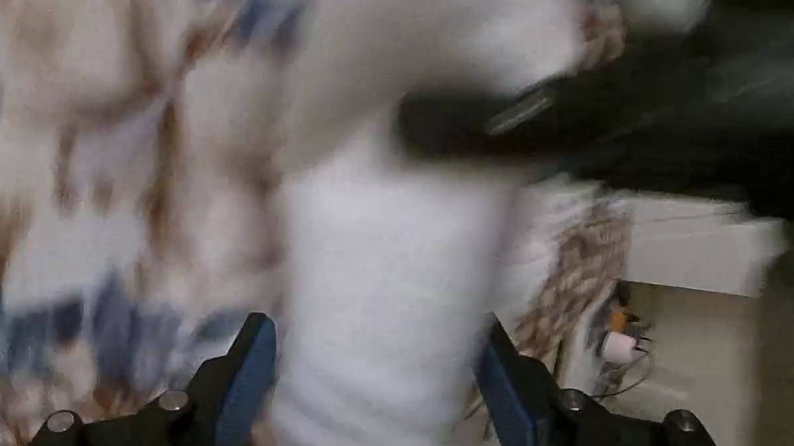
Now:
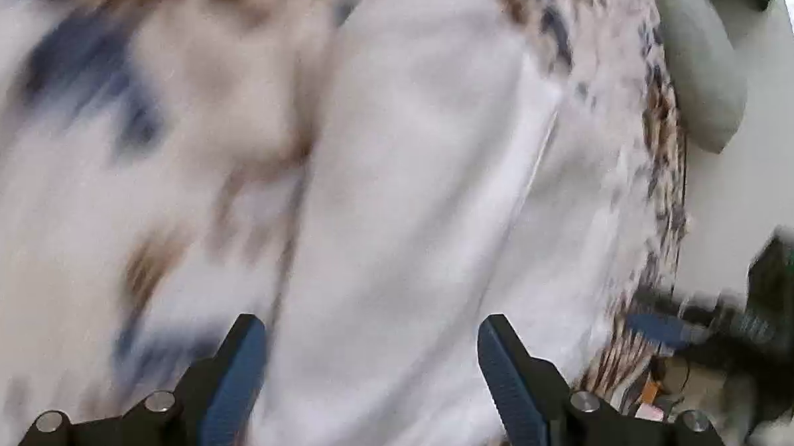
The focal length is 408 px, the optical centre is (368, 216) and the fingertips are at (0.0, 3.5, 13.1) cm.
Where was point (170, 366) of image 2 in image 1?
[40, 340]
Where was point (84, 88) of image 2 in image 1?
out of view
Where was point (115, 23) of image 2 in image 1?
out of view
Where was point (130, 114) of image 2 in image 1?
out of view
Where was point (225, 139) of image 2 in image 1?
[57, 93]
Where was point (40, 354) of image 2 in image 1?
out of view
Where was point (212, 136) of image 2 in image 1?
[45, 96]
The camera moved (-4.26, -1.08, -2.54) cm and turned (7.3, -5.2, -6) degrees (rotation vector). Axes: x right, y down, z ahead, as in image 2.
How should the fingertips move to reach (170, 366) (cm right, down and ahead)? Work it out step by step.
Same point in image 1: (40, 340)
Lens distortion: too large to triangulate
Depth ≈ 14.9 cm
Right of the camera ≈ -8.3 cm
Down from the camera ≈ 6.4 cm
From the fingertips = (right, down, depth) - fingertips = (-8.3, 6.4, 14.9) - (0.0, 3.5, 13.1) = (-8.3, 2.9, 1.8) cm
Would closing now pinch that exact spot? no
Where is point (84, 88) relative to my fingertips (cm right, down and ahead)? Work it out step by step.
Same point in image 1: out of view, so can't triangulate
Depth ≈ 11.9 cm
Right of the camera ≈ -10.5 cm
Down from the camera ≈ -4.7 cm
From the fingertips = (right, down, depth) - fingertips = (-10.5, -4.7, 11.9) - (0.0, 3.5, 13.1) = (-10.5, -8.2, -1.2) cm
Would closing now pinch that exact spot? no
